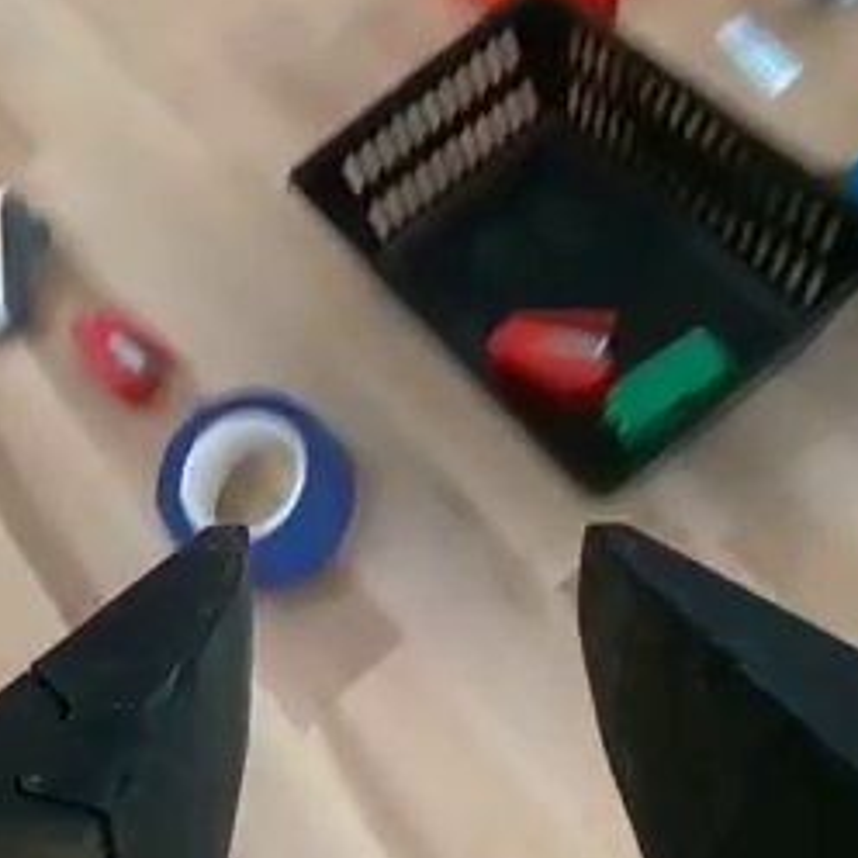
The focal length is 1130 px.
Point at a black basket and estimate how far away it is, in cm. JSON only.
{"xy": [537, 185], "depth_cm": 39.5}
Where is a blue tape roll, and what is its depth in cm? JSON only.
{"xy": [247, 423], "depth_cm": 36.9}
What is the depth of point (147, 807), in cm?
6.7
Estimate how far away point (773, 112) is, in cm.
34.8
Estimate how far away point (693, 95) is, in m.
0.332
